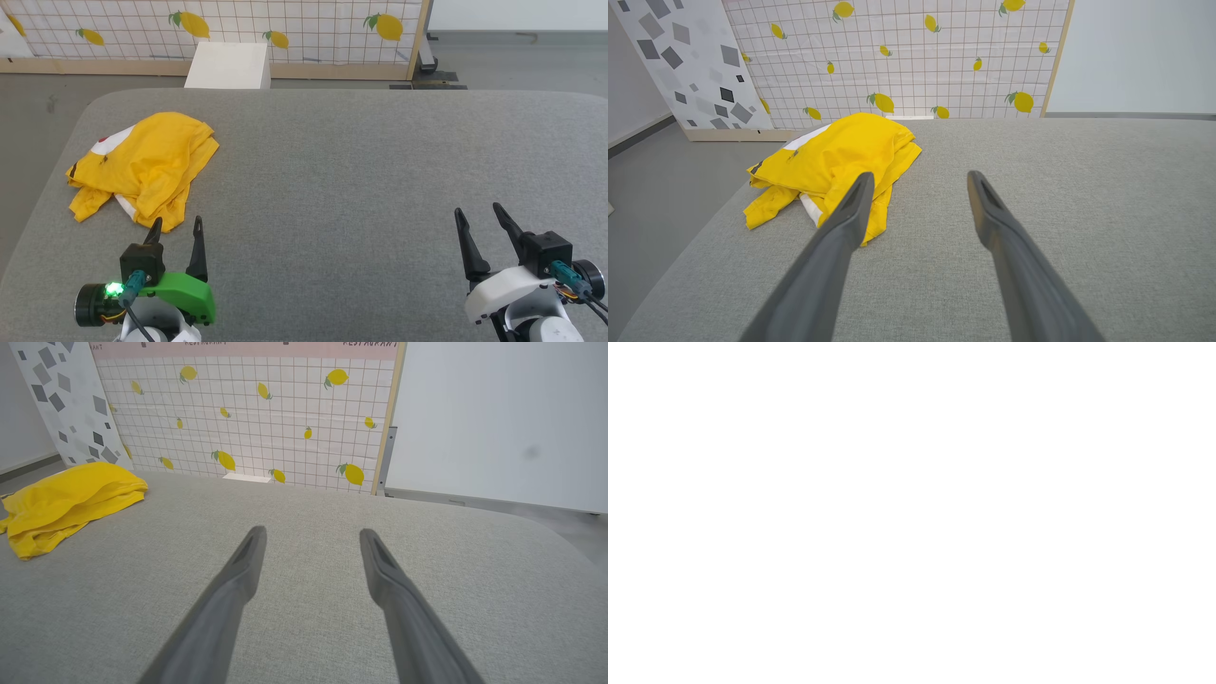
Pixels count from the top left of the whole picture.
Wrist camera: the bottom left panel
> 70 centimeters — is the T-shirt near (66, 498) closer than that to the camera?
Yes
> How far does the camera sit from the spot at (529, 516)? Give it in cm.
109.0
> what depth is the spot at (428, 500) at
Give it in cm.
115.6
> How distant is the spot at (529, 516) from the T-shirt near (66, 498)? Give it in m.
1.637
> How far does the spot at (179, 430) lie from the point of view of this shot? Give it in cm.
104.0
